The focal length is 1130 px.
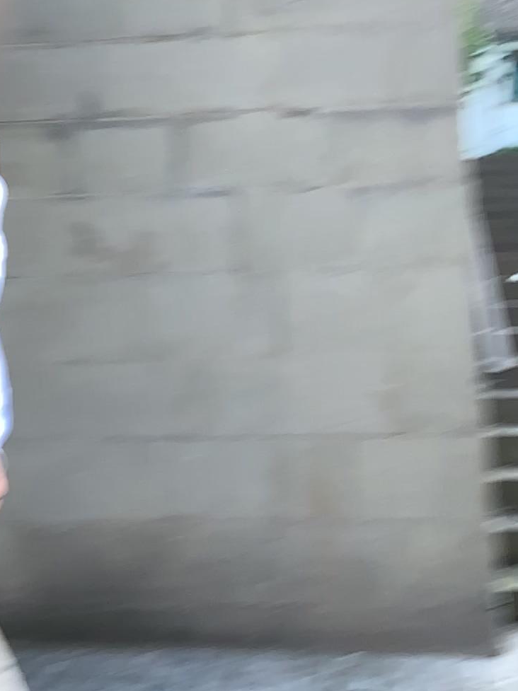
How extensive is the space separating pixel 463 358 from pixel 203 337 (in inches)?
36.1

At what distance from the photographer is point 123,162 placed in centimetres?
405

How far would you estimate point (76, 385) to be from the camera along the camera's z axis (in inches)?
161

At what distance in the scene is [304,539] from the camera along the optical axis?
3961 mm

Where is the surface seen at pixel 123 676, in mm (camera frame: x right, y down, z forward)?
(-432, 1061, 3669)

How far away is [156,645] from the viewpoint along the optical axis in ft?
13.2

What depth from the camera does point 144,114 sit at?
4.04 meters

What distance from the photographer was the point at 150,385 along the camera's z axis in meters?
4.05

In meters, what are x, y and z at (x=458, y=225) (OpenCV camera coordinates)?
(0.69, -0.41, 3.85)

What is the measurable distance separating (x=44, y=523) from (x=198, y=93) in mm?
1641

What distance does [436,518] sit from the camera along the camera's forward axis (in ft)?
12.7

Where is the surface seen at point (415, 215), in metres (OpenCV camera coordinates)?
(0.55, -0.45, 3.89)

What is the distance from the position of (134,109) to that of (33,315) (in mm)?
833

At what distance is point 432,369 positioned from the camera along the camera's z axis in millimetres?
3891

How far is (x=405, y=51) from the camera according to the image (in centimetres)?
390
